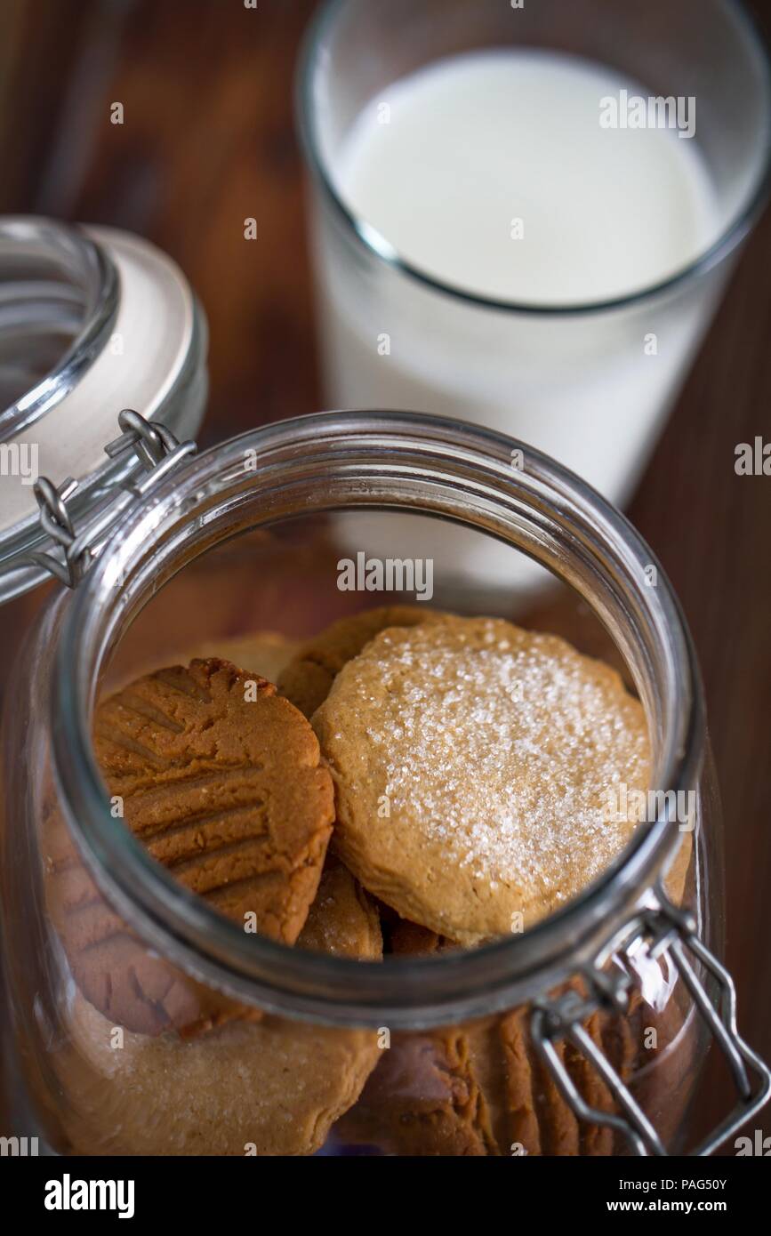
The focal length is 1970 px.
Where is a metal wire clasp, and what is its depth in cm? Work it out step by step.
Location: (133, 485)
Edges: (41, 565), (165, 427)
Apparent size = √((165 - 41)² + (565 - 427)²) = 186 px
True size ≈ 3.1 cm
Distance from the camera = focal length · true size / apparent size = 1970 · 3.1 / 186 = 32.8 cm
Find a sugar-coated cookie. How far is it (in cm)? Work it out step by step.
Location: (478, 773)
Edges: (317, 710), (631, 832)
Apparent size = √((631 - 317)² + (832 - 710)²) = 337 px
True size ≈ 5.4 cm
Distance from the camera = focal length · true size / apparent size = 1970 · 5.4 / 337 = 31.6 cm
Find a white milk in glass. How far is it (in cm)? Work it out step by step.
Location: (527, 246)
Edges: (505, 580), (520, 53)
Apparent size = √((520 - 505)² + (580 - 53)²) = 527 px
True size ≈ 12.0 cm
Distance from the camera = focal length · true size / apparent size = 1970 · 12.0 / 527 = 44.9 cm
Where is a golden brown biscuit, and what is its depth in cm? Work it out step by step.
Location: (199, 826)
Edges: (125, 1026), (251, 678)
Apparent size = √((251 - 125)² + (1026 - 678)²) = 370 px
True size ≈ 5.8 cm
Distance from the camera = focal length · true size / apparent size = 1970 · 5.8 / 370 = 30.9 cm
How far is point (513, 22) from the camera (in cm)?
47.9
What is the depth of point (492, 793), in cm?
31.4
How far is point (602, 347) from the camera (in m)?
0.420
